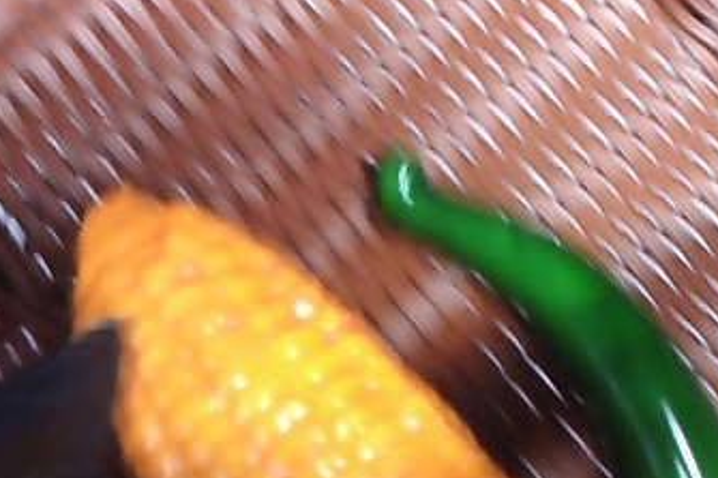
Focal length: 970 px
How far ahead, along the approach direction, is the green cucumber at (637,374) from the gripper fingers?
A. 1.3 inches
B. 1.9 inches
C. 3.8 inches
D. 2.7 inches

B. 1.9 inches

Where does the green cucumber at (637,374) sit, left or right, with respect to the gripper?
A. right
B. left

A. right

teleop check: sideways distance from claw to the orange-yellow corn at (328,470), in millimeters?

16 millimeters left

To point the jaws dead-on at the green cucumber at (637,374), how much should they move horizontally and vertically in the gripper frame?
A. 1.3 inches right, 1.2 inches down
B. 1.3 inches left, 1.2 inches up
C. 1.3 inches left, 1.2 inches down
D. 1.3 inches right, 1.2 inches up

A. 1.3 inches right, 1.2 inches down

